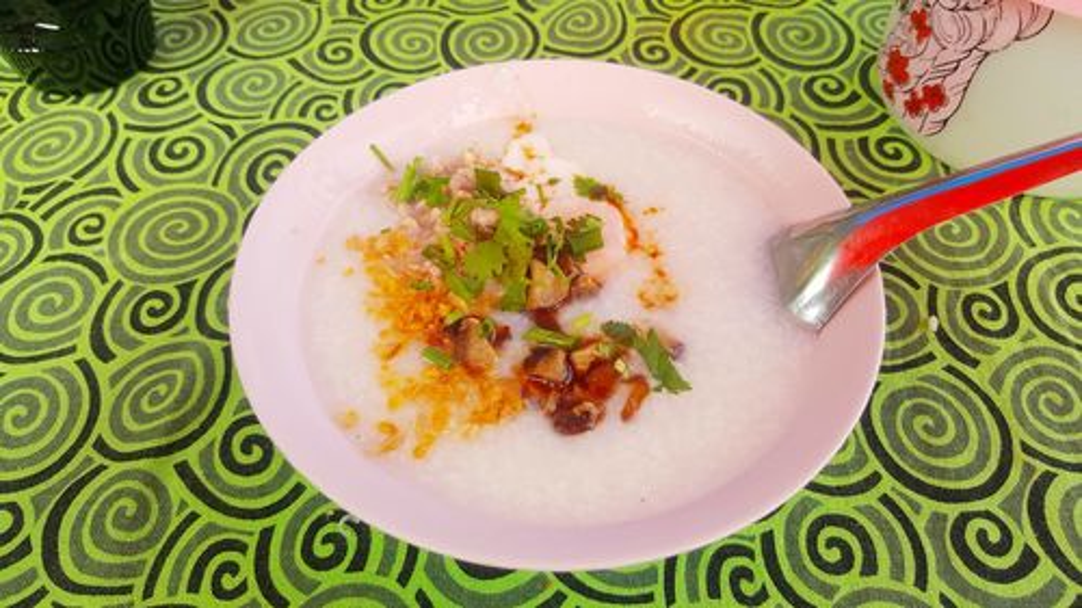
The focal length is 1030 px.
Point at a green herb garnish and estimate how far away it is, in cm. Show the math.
Location: (648, 353)
Edges: (607, 321), (689, 388)
Size in the image = √((689 - 607)² + (388 - 321)²) = 106 px
Real size ≈ 3.0 cm
Distance from the camera = focal length × real size / size in the image = 1030 × 3.0 / 106 = 29.2 cm
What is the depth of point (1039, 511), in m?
0.291
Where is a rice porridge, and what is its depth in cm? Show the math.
Location: (700, 316)
Edges: (310, 360), (808, 334)
Size in the image = √((808 - 310)² + (360 - 334)²) = 499 px
Real size ≈ 14.5 cm
Distance from the camera = focal length × real size / size in the image = 1030 × 14.5 / 499 = 29.9 cm
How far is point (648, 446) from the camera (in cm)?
28.2
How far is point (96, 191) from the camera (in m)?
0.376
